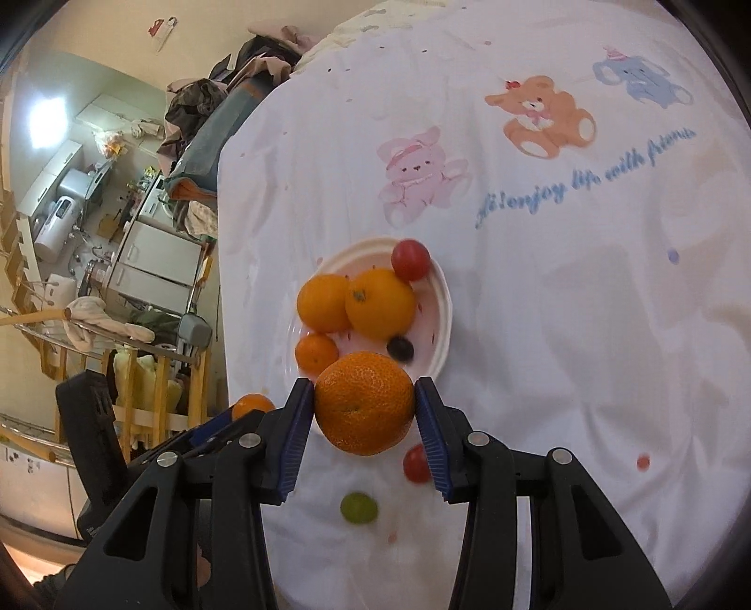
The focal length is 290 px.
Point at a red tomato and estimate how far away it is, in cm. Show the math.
Pixel: (411, 259)
Edges: (391, 267), (429, 253)
Size in pixels = √((429 - 391)² + (267 - 253)²) = 40 px
Physical size ≈ 3.2 cm
Depth = focal length · physical size / size in pixels = 290 · 3.2 / 40 = 23.2 cm
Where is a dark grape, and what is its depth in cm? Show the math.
Pixel: (400, 348)
Edges: (390, 339), (412, 361)
Size in pixels = √((412 - 390)² + (361 - 339)²) = 31 px
Physical size ≈ 2.6 cm
Depth = focal length · physical size / size in pixels = 290 · 2.6 / 31 = 24.3 cm
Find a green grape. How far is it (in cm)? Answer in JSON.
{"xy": [358, 508], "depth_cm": 20.3}
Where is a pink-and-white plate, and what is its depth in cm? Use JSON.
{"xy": [444, 301], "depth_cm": 21.7}
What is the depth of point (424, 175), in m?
0.288
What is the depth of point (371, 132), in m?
0.362
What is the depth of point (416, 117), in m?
0.319
